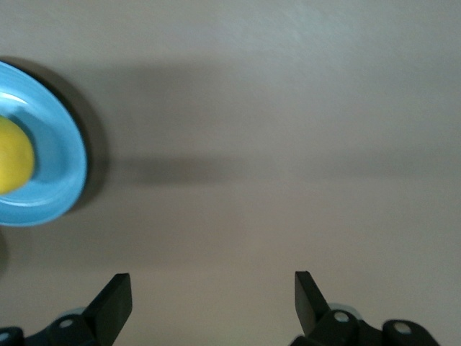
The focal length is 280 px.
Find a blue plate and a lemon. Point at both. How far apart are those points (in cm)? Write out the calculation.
Blue plate: at (50, 194), depth ≈ 34.6 cm
Lemon: at (16, 151), depth ≈ 29.3 cm
Gap across the image ≈ 5.0 cm
Depth gap = 34.6 - 29.3 = 5.3 cm
Straight-line distance = sqrt(gap across the image^2 + depth gap^2) = sqrt(5.0^2 + 5.3^2) = 7.3 cm
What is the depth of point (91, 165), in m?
0.345
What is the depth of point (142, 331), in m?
0.460
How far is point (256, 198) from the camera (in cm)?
36.7
